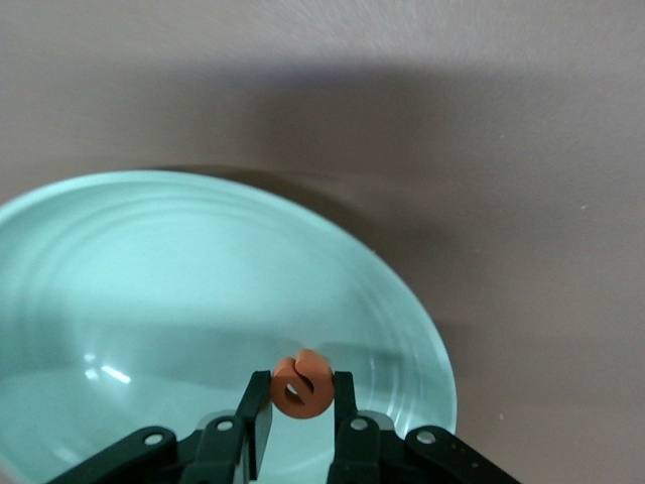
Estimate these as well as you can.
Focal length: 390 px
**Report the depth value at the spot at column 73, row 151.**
It's roughly 5.5 in from the lens.

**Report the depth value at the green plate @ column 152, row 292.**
It's roughly 6.1 in from the lens.

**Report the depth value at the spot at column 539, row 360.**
It's roughly 6.5 in from the lens.

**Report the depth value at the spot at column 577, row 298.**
It's roughly 6.0 in from the lens.

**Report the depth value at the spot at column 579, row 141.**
It's roughly 5.1 in from the lens.

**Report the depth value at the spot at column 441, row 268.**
It's roughly 5.9 in from the lens.

